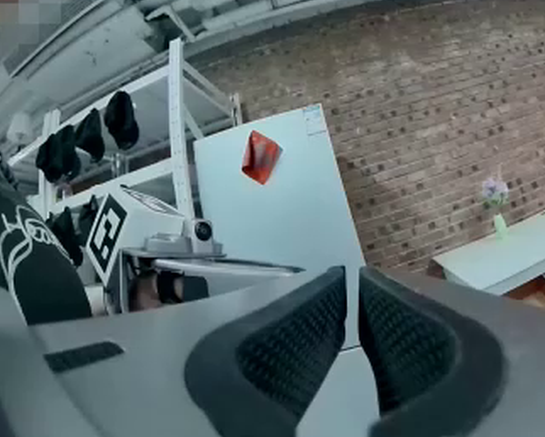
Prompt: Say the depth of the surface at (222, 116).
(a) 0.74 m
(b) 1.57 m
(c) 0.35 m
(d) 0.16 m
Response: b

Prompt: Work out how far the surface at (232, 19) is from the surface at (222, 116).
(a) 0.73 m
(b) 1.32 m
Response: a

Prompt: depth of the surface at (310, 53)
(a) 3.40 m
(b) 1.56 m
Response: b

